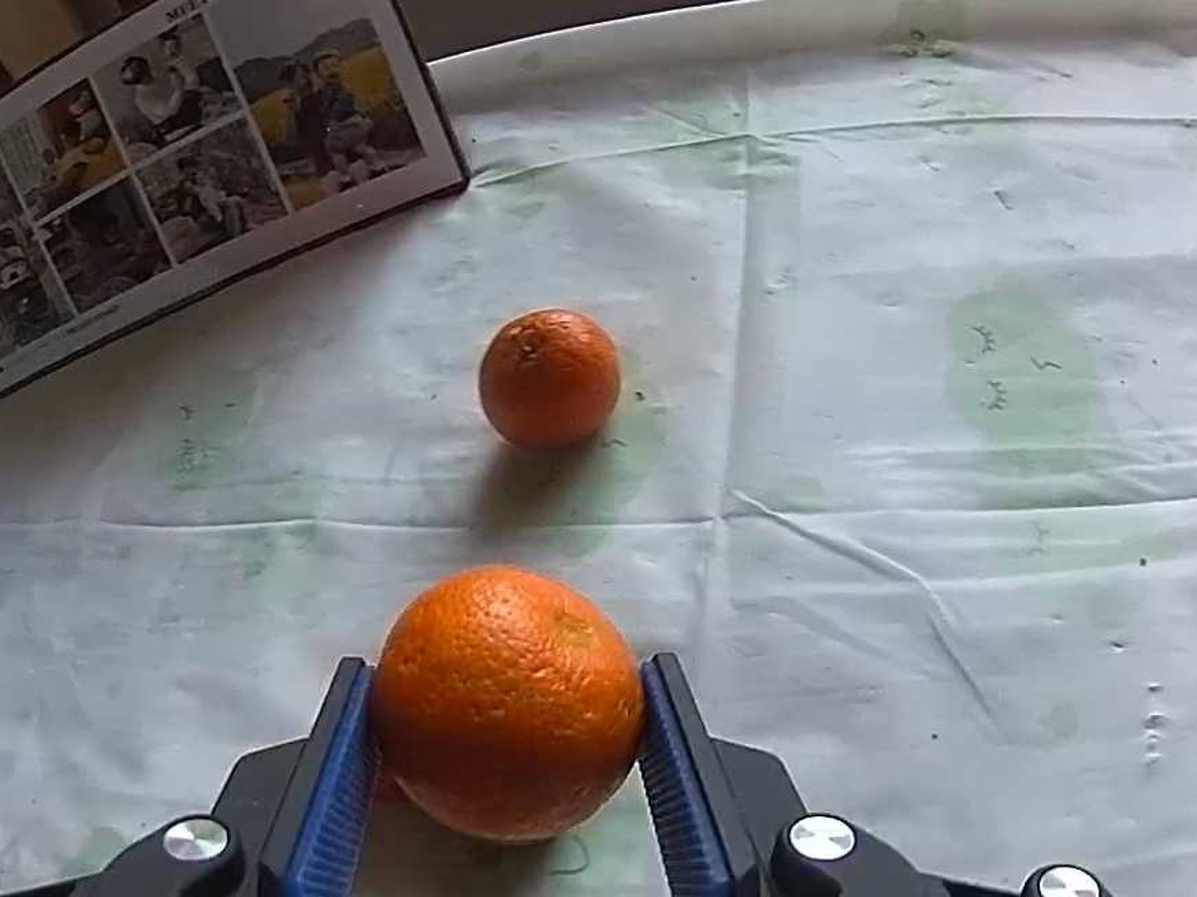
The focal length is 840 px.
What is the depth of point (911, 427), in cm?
19.4
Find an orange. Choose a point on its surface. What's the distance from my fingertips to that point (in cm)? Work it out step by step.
Where the fingertips would meet: at (515, 695), depth ≈ 12.9 cm
Orange: at (504, 688), depth ≈ 10.8 cm
Ahead = object depth − fingertip depth = 10.8 − 12.9 = -2.1 cm
Right of the fingertips ≈ -0.2 cm
Down from the fingertips ≈ -0.7 cm
Straight-line distance = √(ahead² + right² + down²) = √((-2.1)² + (-0.2)² + (-0.7)²) = 2.2 cm
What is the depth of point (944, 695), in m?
0.15
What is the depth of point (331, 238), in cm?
37.2
